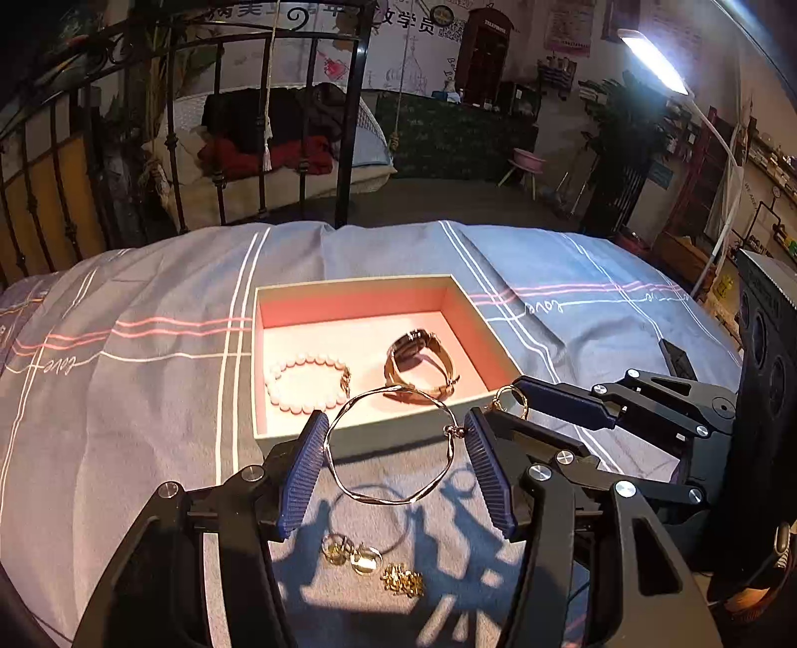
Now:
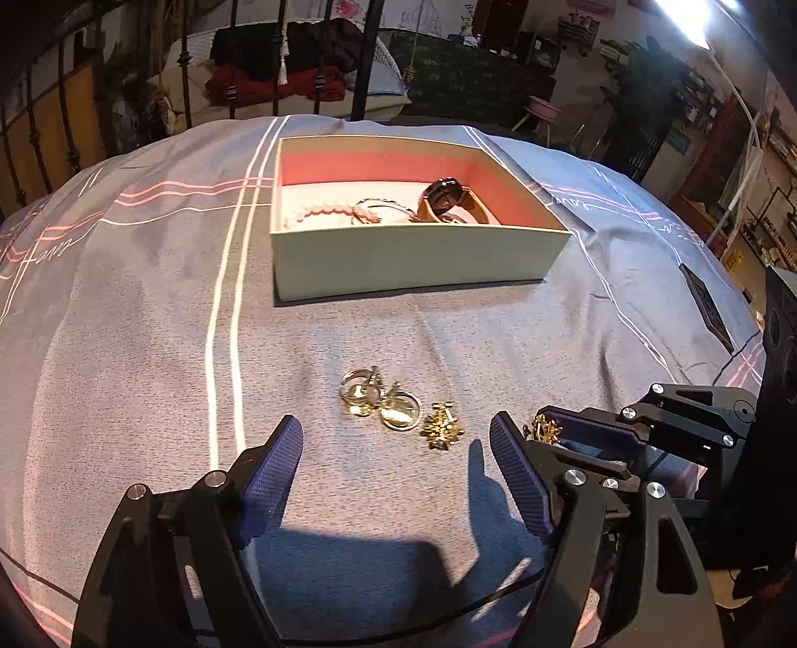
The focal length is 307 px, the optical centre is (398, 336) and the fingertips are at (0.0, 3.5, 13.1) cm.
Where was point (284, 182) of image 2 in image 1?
[264, 327]
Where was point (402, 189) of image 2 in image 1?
[375, 328]
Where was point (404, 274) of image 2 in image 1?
[369, 447]
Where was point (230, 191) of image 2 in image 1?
[217, 333]
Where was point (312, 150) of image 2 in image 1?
[286, 298]
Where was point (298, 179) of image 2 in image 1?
[277, 322]
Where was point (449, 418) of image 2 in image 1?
[403, 572]
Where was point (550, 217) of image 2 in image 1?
[509, 364]
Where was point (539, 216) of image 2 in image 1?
[499, 359]
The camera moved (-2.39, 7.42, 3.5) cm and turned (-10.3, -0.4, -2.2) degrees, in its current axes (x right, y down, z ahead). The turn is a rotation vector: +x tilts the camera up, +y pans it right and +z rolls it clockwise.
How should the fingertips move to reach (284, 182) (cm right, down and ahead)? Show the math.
In image 1: (264, 327)
Lens distortion: too large to triangulate
Depth ≈ 23.9 cm
Right of the camera ≈ -10.3 cm
Down from the camera ≈ -13.9 cm
Offset = (right, down, depth) - fingertips = (-10.3, -13.9, 23.9) - (0.0, 3.5, 13.1) = (-10.3, -17.4, 10.8) cm
If I closed now, would that point be between the fingertips? no
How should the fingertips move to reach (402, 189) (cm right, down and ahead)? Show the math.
In image 1: (375, 328)
Lens distortion: too large to triangulate
Depth ≈ 26.5 cm
Right of the camera ≈ 0.4 cm
Down from the camera ≈ -13.8 cm
Offset = (right, down, depth) - fingertips = (0.4, -13.8, 26.5) - (0.0, 3.5, 13.1) = (0.4, -17.3, 13.4) cm
If I closed now, would that point be between the fingertips? no
